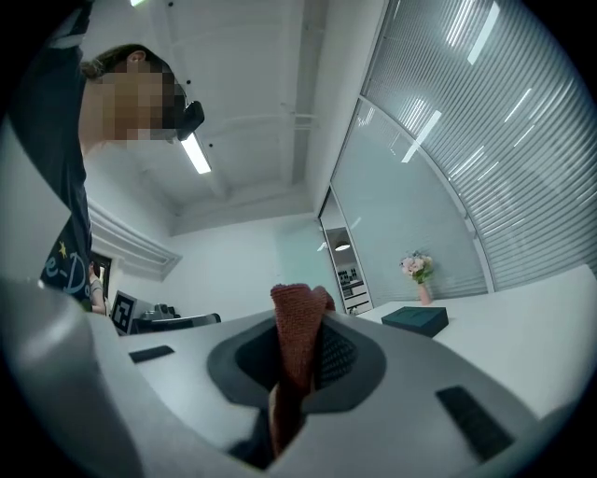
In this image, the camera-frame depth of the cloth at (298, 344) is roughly 3in.
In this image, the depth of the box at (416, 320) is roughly 15in.
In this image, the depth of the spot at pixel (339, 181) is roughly 64in.
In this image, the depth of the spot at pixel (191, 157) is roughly 55in.
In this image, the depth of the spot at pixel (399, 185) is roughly 31in.
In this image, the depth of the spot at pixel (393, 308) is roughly 31in.
